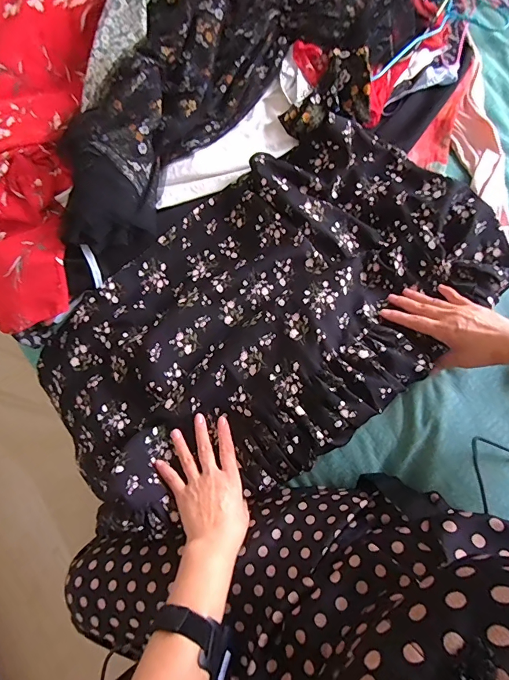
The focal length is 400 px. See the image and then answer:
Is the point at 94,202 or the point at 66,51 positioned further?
the point at 66,51

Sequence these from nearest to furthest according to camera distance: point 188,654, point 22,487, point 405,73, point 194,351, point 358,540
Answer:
point 188,654 → point 358,540 → point 194,351 → point 405,73 → point 22,487

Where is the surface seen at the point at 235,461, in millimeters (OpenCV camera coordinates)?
(-25, 154, 499)

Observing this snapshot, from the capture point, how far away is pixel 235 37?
64.1cm

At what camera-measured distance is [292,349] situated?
527 mm

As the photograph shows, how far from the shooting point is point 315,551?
43.4 cm

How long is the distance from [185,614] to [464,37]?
993 mm

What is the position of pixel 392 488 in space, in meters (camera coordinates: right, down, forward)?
(0.159, 0.172, 0.460)

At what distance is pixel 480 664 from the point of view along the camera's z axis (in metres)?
0.201

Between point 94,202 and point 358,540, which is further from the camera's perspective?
point 94,202

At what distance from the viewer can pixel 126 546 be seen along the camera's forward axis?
49.4cm

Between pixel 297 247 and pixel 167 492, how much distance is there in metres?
0.383

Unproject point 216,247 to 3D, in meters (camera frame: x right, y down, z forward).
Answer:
(-0.061, -0.149, 0.634)

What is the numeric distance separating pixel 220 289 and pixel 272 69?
38.9cm

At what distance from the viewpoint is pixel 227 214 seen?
2.095 ft

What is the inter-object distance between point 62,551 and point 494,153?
157.7 centimetres

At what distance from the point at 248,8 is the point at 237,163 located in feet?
0.887

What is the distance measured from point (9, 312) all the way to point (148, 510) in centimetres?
35.6

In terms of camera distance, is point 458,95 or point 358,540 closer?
point 358,540

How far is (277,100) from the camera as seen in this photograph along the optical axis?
656 mm

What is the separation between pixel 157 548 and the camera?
0.481 metres

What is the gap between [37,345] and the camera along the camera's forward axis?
2.032 feet

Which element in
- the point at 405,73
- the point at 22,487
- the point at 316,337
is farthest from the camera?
the point at 22,487
